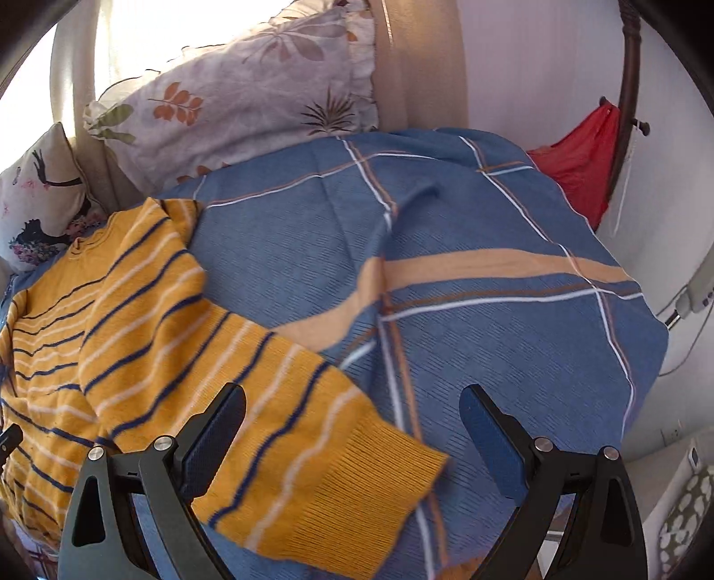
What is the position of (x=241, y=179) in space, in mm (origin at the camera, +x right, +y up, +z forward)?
(-152, 173, 322)

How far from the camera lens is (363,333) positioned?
0.15 m

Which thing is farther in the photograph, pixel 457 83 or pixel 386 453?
pixel 457 83

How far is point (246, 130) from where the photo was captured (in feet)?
1.09

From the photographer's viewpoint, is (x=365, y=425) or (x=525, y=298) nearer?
(x=365, y=425)

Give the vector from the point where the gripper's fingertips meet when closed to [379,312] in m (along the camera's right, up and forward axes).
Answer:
(0.013, 0.034, 0.028)

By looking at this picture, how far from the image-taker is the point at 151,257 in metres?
0.17

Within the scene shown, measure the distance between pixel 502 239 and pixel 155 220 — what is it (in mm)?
293

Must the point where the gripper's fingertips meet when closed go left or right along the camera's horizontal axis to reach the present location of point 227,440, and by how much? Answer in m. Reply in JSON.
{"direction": "left", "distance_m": 0.049}

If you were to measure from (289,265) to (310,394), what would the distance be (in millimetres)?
108

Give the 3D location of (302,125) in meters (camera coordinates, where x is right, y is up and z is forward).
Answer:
(-0.081, 0.288, 0.362)

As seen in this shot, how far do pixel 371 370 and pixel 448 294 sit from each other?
7.2cm

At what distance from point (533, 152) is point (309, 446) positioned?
2.056 ft

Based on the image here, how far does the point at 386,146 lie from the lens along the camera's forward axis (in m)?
0.32

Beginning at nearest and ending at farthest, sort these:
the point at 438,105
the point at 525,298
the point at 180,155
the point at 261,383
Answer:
the point at 261,383, the point at 525,298, the point at 180,155, the point at 438,105

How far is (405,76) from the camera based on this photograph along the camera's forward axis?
1.098 ft

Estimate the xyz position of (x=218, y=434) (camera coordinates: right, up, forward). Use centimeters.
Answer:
(-4.8, -4.5, 8.3)

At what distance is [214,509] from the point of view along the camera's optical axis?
3.80 inches

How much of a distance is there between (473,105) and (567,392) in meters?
0.53

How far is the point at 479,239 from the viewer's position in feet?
0.66

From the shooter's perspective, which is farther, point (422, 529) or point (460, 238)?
point (460, 238)

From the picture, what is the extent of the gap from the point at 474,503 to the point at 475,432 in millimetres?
49

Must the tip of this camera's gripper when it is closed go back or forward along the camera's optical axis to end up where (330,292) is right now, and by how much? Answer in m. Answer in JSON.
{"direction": "forward", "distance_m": 0.056}

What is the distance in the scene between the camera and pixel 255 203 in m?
0.27

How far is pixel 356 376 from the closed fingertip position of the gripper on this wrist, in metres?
0.01

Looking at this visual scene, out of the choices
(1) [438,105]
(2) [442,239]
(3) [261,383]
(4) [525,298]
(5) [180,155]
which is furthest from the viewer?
(1) [438,105]

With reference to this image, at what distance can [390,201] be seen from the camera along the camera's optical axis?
0.796ft
